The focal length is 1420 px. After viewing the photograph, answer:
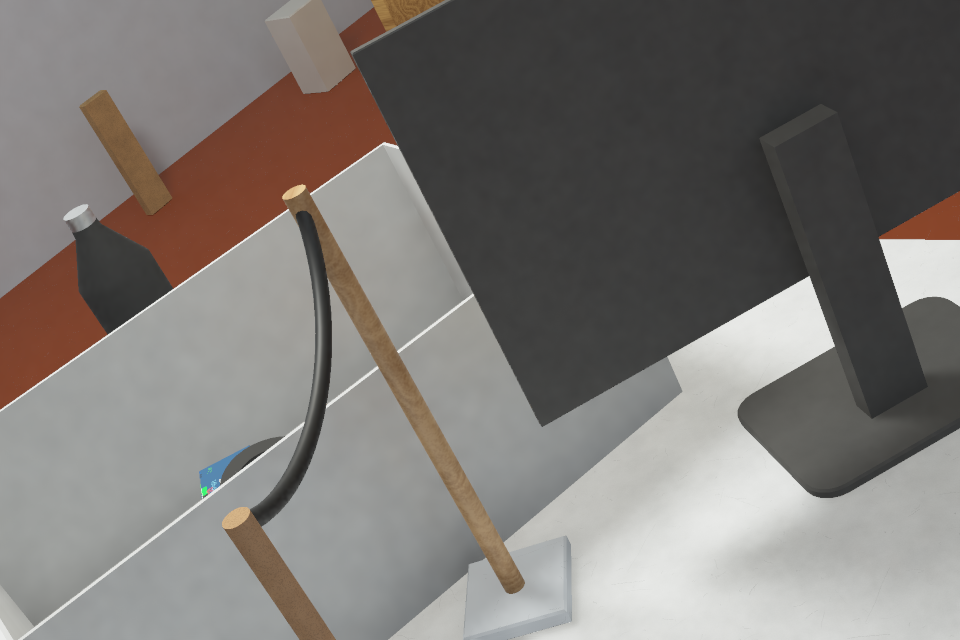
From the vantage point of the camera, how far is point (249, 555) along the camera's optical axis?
2.510 ft

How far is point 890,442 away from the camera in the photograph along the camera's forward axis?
3.795 feet

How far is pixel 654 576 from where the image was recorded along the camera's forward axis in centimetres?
115.9

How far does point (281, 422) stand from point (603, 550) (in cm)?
49.9

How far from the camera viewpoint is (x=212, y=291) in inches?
59.09

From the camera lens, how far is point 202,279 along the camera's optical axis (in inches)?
58.73

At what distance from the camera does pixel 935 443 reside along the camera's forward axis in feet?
3.77

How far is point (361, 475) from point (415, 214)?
49.7 centimetres

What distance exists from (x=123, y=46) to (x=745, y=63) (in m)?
3.66

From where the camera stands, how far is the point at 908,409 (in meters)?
1.18

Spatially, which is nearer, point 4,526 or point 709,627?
point 709,627

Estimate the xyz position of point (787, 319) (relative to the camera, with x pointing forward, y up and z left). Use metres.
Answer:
(1.373, 0.000, -0.297)

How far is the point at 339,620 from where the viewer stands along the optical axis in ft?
3.94

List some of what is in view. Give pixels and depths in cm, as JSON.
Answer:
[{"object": "monitor", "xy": [694, 195], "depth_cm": 108.8}]

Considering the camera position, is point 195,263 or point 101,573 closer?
point 101,573

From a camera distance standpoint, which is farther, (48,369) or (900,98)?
(48,369)

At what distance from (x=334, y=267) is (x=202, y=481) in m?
0.47

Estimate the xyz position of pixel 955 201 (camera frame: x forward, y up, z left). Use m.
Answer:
(2.546, 0.212, -0.851)
